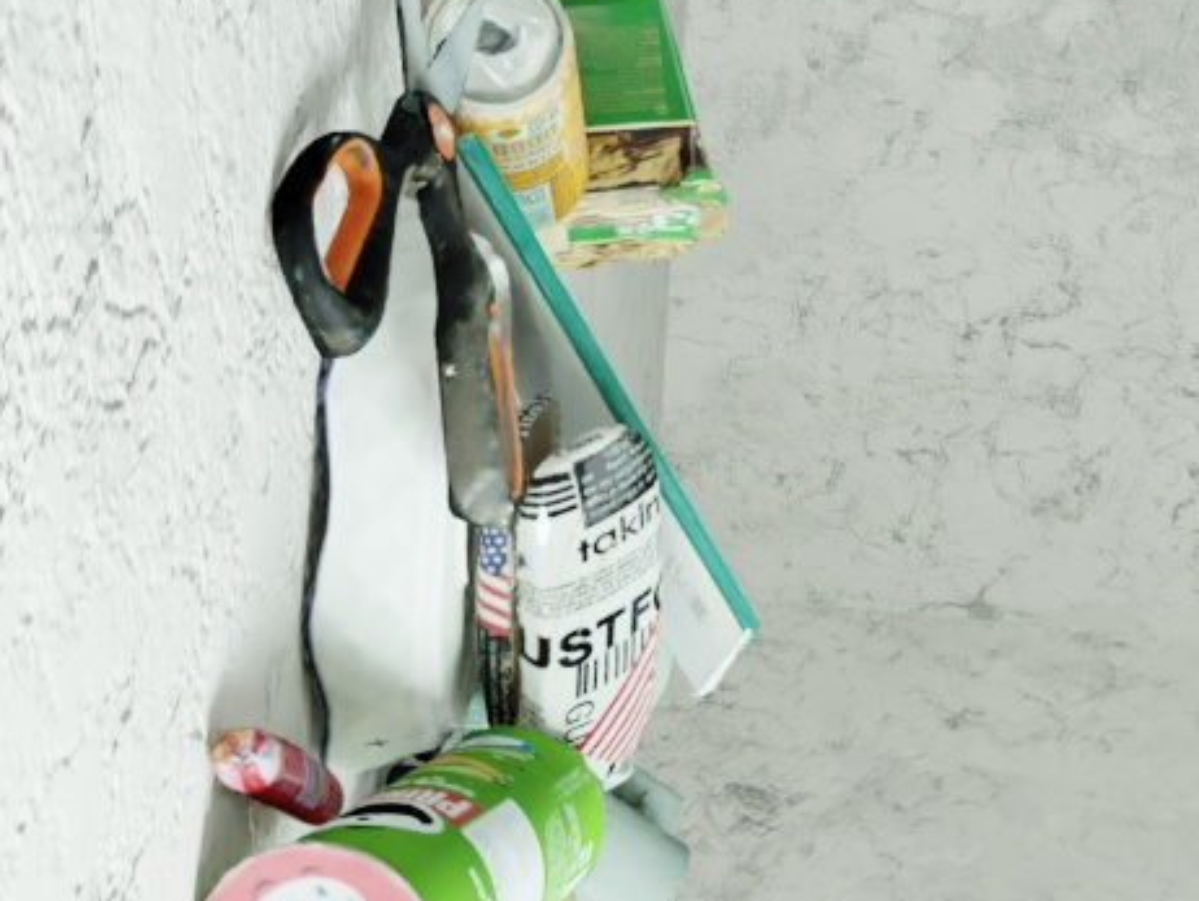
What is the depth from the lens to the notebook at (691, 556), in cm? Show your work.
Edges: (472, 138), (709, 695)
Physical size across the line of sight ≈ 23.3 cm
Size in pixels = sqrt((709 - 472)^2 + (695 - 138)^2) = 605 px
Focal length ≈ 2380 px
Depth = focal length * physical size / size in pixels = 2380 * 23.3 / 605 = 91.7 cm
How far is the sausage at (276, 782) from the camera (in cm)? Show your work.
Edges: (209, 744), (344, 802)
Physical size across the line of sight ≈ 4.3 cm
Size in pixels = sqrt((344 - 209)^2 + (802 - 744)^2) = 147 px
Depth = focal length * physical size / size in pixels = 2380 * 4.3 / 147 = 69.6 cm
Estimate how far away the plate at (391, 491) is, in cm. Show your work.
Edges: (405, 201), (423, 752)
Physical size across the line of sight ≈ 19.6 cm
Size in pixels = sqrt((423 - 405)^2 + (752 - 201)^2) = 551 px
Depth = focal length * physical size / size in pixels = 2380 * 19.6 / 551 = 84.7 cm
